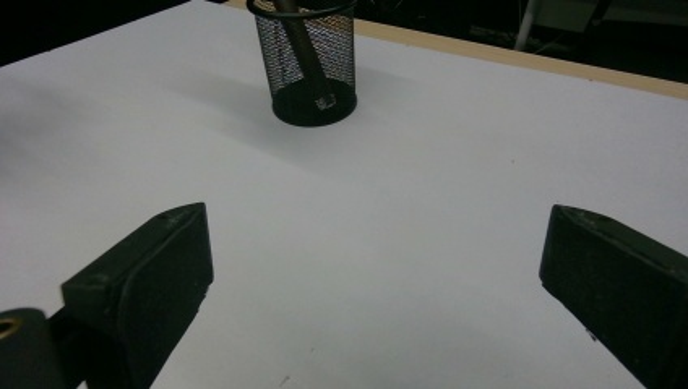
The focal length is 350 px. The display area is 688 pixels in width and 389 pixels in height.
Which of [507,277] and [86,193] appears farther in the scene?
[86,193]

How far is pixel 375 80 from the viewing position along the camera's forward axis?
37.9 cm

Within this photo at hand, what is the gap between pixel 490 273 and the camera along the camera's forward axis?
20.8 centimetres

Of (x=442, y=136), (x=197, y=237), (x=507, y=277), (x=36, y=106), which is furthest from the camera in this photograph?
(x=36, y=106)

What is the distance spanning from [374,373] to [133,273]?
145 mm

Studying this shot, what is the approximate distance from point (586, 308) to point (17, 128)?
18.09 inches

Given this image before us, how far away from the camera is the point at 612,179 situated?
259 mm

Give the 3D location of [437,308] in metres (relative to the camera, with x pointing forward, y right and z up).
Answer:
(0.194, 0.052, -0.063)

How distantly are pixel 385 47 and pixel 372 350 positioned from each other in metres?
0.369

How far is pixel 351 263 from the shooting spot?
217 mm

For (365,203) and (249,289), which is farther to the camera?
(365,203)

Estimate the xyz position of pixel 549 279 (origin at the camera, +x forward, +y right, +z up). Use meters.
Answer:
(0.086, 0.051, -0.021)

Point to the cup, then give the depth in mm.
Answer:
(313, 68), 284 mm

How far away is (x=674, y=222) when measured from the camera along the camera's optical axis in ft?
0.750

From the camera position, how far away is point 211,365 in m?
0.178

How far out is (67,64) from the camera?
1.419 ft

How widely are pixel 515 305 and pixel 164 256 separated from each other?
0.188 metres

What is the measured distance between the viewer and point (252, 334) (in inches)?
7.41
